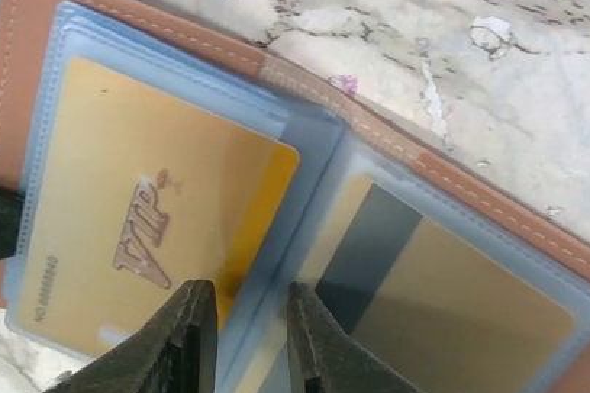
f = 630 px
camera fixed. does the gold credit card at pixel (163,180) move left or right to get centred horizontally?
right

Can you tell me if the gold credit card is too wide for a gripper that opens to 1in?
yes

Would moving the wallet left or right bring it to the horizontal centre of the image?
right

